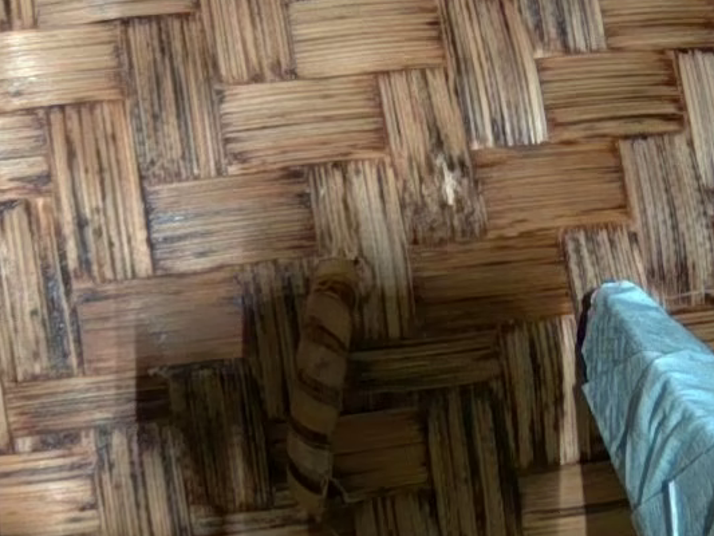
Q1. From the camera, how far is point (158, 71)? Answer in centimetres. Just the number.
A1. 13.2

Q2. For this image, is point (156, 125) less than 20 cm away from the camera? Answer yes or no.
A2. yes

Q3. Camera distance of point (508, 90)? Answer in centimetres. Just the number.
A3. 14.3

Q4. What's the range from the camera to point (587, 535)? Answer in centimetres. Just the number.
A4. 14.3

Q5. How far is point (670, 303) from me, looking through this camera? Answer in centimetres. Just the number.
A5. 14.9

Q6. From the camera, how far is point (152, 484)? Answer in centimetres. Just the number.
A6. 12.7

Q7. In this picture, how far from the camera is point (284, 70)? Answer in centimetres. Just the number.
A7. 13.6

